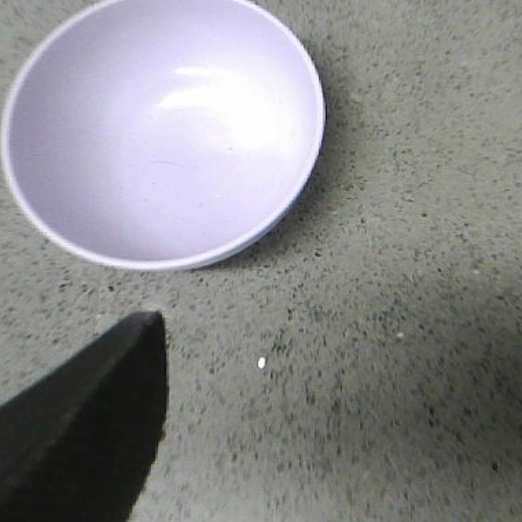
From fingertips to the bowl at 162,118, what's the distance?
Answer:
The gap is 9.8 inches.
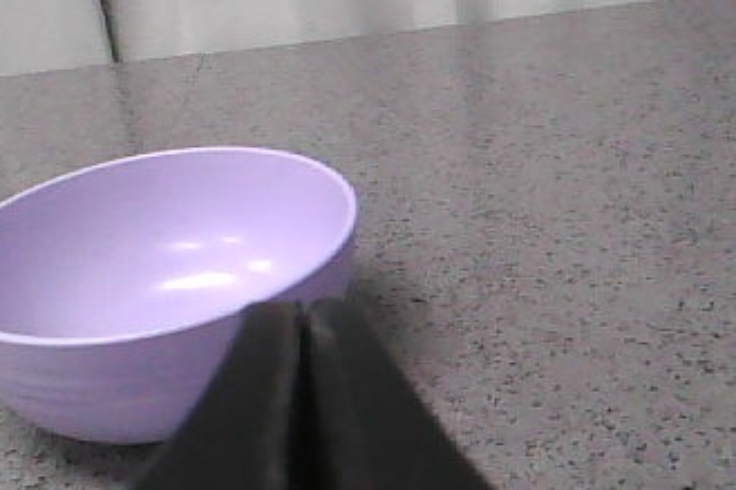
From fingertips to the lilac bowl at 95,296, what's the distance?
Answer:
The gap is 11.1 inches.
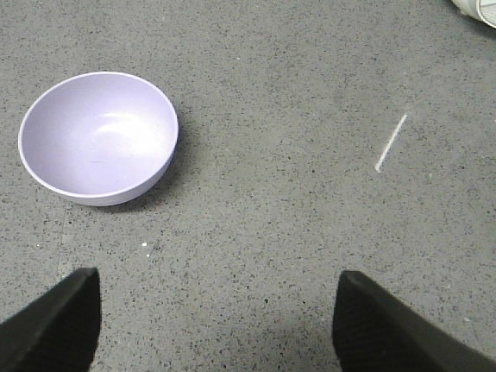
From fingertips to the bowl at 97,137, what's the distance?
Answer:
The gap is 13.0 inches.
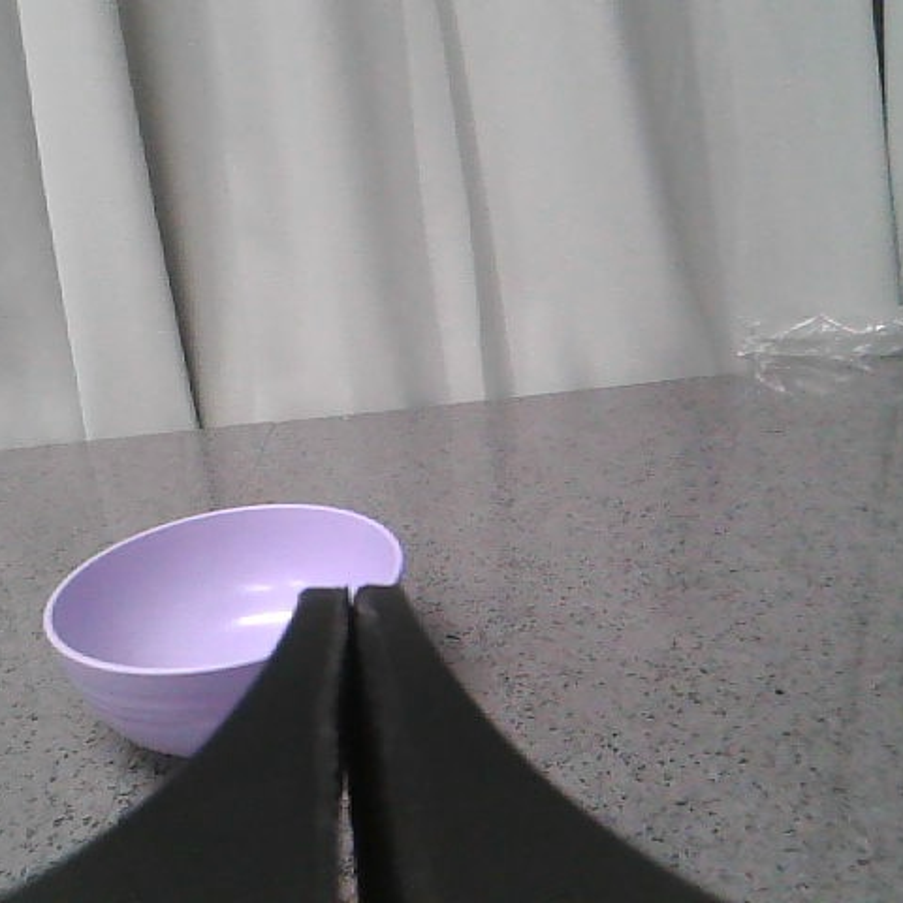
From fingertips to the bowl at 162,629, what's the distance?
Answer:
The gap is 11.2 inches.
